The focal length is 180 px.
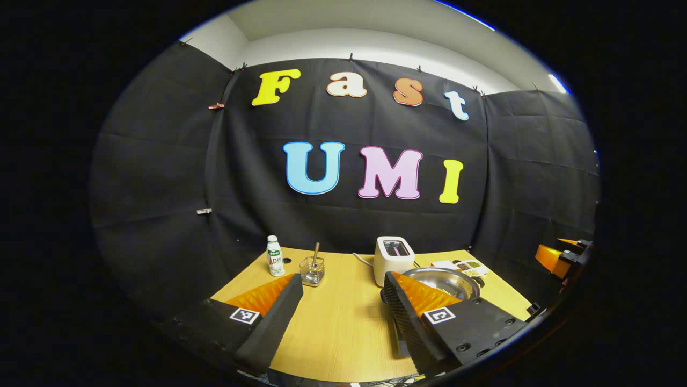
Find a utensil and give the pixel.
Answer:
[312,270]

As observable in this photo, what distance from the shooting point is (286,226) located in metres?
0.93

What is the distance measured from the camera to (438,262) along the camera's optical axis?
0.65m

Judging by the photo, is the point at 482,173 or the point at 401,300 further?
the point at 482,173

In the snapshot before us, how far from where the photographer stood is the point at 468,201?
92.9 centimetres

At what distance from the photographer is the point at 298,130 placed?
876mm

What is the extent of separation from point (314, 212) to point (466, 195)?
944 millimetres

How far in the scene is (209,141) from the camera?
72.1cm

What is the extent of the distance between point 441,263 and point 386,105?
3.259 feet

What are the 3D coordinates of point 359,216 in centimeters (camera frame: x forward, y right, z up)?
(94.7, 6.4, -12.2)

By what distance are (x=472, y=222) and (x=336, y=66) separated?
149.4 centimetres

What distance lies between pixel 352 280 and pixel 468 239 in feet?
2.90

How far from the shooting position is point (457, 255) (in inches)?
30.64

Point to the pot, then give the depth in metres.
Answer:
(448, 279), 0.462 metres

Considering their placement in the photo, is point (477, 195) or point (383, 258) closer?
point (383, 258)

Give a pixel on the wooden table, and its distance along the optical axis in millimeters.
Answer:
(343,322), 385 millimeters

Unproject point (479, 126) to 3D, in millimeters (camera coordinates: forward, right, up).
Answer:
(867, 951, 582)

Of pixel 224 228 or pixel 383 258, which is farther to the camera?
pixel 224 228

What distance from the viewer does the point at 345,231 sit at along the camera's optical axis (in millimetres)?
958

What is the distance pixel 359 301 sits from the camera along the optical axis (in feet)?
1.64

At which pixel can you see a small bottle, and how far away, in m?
(274, 255), 0.580 m
